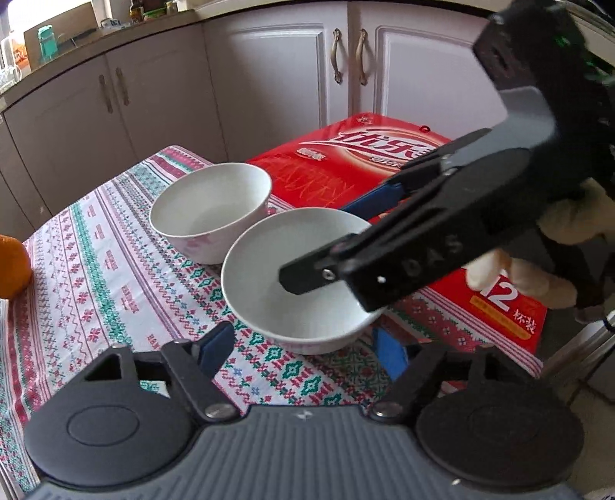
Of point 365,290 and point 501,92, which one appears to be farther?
point 501,92

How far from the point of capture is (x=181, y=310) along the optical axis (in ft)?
0.707

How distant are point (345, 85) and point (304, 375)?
25.57 inches

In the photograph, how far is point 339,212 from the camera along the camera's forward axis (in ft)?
0.673

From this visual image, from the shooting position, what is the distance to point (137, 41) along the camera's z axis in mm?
602

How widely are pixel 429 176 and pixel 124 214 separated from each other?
0.344 metres

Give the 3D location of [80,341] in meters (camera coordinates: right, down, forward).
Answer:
(-0.204, 0.075, 0.193)

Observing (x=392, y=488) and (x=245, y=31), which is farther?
(x=245, y=31)

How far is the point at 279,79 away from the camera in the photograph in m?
0.716

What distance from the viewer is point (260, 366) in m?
0.183

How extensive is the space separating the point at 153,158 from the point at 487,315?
0.515 metres

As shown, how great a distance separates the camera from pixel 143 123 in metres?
0.805

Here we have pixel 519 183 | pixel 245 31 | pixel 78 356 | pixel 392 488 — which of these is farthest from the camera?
pixel 245 31

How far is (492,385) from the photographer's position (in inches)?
2.30

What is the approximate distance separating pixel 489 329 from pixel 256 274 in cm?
18.3

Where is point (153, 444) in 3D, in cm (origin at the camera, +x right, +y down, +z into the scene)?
(-2.9, 3.5, 4.0)

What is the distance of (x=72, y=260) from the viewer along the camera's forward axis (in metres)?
0.263

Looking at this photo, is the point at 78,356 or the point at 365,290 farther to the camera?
the point at 78,356

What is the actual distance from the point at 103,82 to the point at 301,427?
1028 mm

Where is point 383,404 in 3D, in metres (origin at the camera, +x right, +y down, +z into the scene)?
(0.018, 0.034, 0.060)

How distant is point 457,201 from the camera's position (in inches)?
3.15

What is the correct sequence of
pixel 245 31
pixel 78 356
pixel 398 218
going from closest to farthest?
pixel 398 218 < pixel 78 356 < pixel 245 31

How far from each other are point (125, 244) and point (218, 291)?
0.147m
